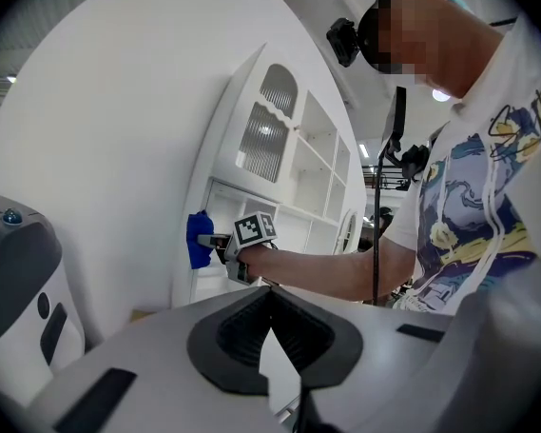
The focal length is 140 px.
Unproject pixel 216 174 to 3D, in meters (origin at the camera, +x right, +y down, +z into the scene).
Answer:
(-0.148, -0.114, 0.369)

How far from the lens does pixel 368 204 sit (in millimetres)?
3955

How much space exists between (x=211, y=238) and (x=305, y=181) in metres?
0.807

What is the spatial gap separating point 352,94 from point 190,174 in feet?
18.863

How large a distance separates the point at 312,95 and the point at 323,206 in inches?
25.38

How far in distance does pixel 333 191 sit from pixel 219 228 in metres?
0.899

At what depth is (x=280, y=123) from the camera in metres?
0.492

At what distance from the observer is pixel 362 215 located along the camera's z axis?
8.204 ft

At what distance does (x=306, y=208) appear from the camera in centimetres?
93.4

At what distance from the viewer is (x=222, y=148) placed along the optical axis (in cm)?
36.4

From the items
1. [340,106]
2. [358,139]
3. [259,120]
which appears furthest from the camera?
[358,139]

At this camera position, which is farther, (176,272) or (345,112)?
(345,112)

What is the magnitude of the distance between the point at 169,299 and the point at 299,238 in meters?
0.942

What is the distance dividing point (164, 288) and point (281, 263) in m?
0.583

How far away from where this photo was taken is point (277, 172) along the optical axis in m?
0.521

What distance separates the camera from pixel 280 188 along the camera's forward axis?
541 mm

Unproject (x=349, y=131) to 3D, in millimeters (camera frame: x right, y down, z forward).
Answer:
(1069, -1153, 1634)

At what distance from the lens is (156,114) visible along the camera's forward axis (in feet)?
1.347

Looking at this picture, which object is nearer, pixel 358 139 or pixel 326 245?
pixel 326 245

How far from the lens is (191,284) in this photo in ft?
1.234

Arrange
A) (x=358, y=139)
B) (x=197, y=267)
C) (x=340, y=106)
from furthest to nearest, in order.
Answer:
(x=358, y=139) > (x=340, y=106) > (x=197, y=267)

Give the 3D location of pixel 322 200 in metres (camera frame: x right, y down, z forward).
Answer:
(0.326, -0.101, 0.859)

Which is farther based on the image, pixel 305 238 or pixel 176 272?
pixel 305 238
